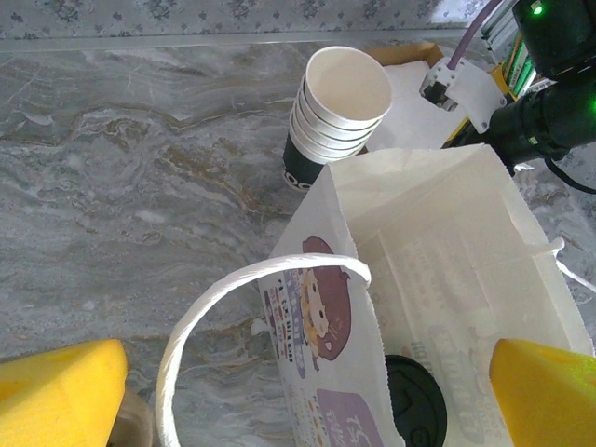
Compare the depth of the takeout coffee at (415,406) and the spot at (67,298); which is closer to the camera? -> takeout coffee at (415,406)
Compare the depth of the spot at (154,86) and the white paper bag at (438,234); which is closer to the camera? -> white paper bag at (438,234)
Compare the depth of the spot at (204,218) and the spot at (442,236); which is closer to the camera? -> spot at (442,236)
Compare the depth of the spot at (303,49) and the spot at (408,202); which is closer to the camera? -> spot at (408,202)
